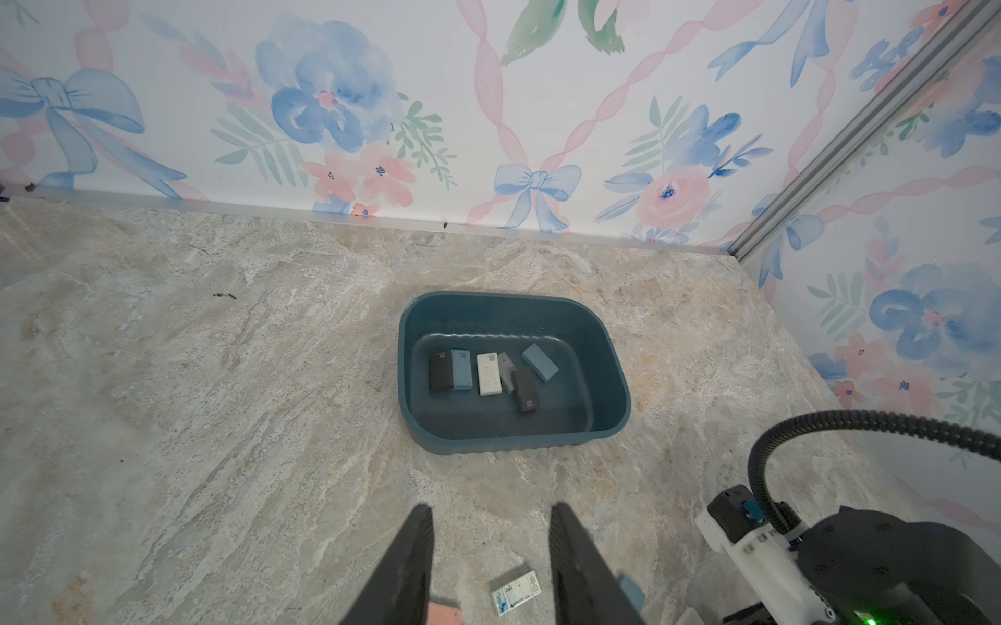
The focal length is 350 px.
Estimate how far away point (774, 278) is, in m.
0.712
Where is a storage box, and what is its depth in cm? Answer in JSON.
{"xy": [515, 440], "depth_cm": 31.6}
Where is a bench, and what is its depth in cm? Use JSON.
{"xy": [217, 405], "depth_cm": 33.1}
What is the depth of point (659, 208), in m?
0.654
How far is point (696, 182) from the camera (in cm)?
62.2
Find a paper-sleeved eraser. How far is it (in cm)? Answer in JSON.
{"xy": [515, 592], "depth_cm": 30.0}
